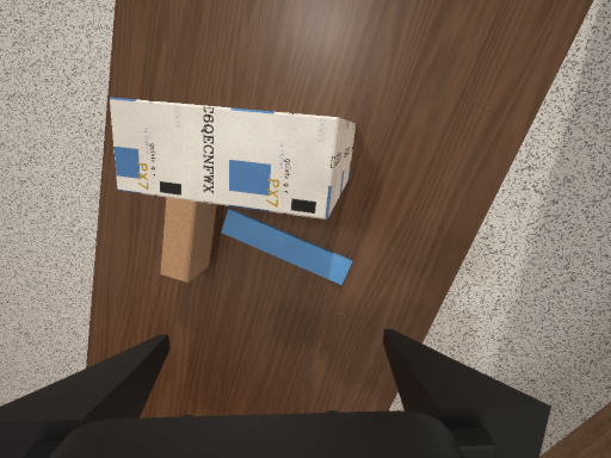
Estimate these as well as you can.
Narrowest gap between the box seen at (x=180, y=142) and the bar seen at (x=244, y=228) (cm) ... 3.3
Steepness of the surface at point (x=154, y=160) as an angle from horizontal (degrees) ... 0
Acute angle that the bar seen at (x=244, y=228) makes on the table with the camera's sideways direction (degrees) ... 21
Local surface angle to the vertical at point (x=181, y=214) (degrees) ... 90
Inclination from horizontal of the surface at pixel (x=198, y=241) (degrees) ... 89
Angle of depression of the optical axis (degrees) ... 70
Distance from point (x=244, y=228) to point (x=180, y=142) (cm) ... 13.0
